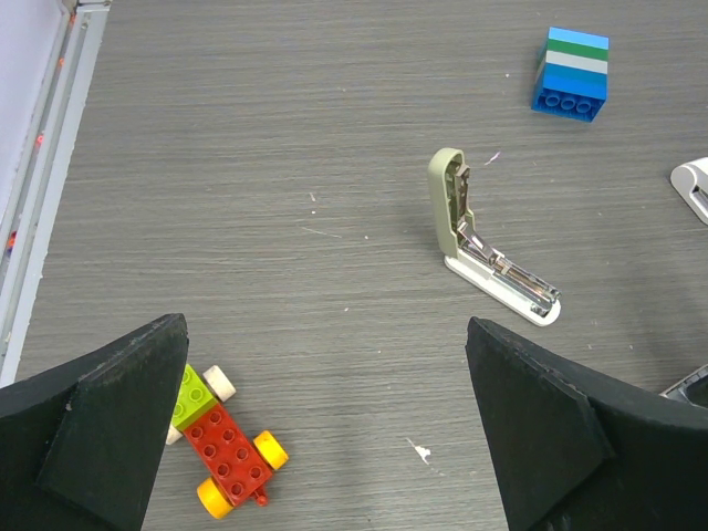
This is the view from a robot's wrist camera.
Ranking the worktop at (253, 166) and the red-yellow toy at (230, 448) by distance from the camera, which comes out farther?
worktop
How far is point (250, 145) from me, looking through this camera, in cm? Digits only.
48.1
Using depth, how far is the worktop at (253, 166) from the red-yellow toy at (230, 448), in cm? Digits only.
26.7
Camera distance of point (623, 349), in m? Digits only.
0.401
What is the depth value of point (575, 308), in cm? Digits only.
41.6
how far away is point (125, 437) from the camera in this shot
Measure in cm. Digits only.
10.3
